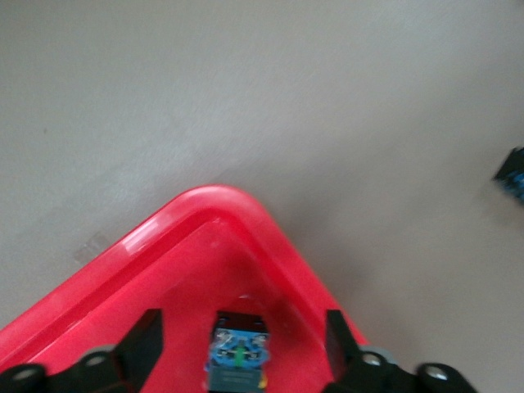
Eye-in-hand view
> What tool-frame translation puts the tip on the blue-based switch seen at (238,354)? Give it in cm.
Left: 0.6 centimeters, down: 3.5 centimeters, forward: 2.7 centimeters.
